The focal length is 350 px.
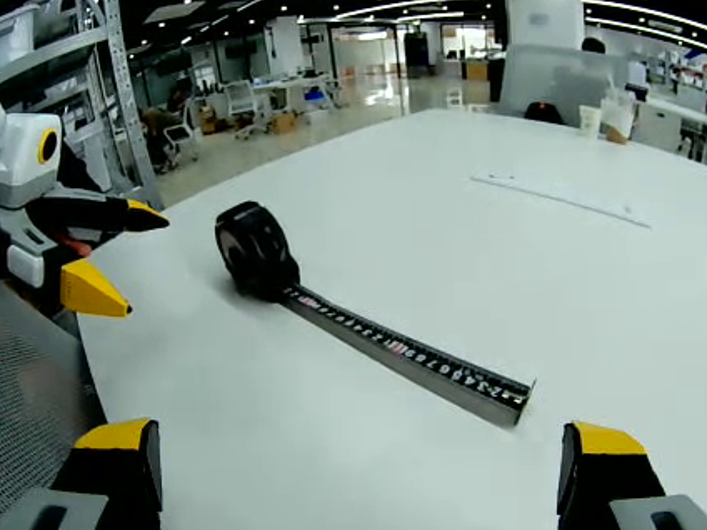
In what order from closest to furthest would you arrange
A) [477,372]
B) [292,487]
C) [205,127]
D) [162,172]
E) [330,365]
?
[292,487] < [477,372] < [330,365] < [162,172] < [205,127]

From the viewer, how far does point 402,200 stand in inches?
18.83

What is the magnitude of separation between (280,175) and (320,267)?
331mm

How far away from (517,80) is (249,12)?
207.69 inches

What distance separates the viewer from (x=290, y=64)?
496.8 centimetres

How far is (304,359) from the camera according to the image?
0.851 feet

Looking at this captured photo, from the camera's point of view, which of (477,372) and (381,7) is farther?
(381,7)

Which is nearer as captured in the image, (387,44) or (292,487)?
(292,487)

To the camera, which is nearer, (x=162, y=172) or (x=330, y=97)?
(x=162, y=172)

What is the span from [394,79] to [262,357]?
5553 mm

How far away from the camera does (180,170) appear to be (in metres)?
3.321

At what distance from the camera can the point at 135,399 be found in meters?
0.241

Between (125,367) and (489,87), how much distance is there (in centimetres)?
601.7

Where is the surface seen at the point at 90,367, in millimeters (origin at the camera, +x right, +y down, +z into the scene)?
(-267, 107, 275)

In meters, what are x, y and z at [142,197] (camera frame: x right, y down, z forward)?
(-0.651, -0.202, 0.935)

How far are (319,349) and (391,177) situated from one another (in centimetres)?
36.8

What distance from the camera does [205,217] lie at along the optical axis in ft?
1.743

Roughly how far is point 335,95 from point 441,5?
7.744 ft

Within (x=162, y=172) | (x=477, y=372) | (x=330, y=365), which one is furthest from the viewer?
(x=162, y=172)

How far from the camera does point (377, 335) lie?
10.39 inches

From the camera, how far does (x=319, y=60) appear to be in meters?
4.952

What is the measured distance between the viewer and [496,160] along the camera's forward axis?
0.595 m

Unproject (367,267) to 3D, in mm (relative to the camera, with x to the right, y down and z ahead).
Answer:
(14, 3, 353)
